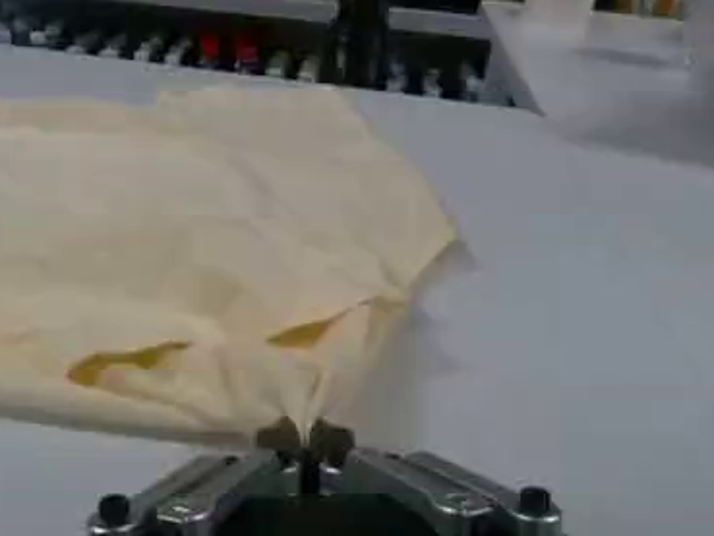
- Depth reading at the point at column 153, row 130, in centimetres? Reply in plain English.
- Approximately 45.5 centimetres.
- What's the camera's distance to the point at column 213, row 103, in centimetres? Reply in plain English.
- 51.7 centimetres.
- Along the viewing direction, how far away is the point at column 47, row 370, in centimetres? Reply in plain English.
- Around 24.5 centimetres.
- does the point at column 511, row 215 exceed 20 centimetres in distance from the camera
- Yes
